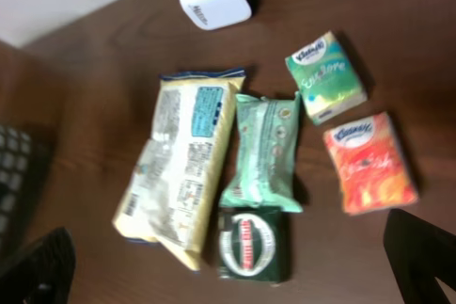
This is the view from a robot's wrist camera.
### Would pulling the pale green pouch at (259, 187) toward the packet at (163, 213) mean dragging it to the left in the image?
yes

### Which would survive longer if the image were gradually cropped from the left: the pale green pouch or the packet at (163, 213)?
the pale green pouch

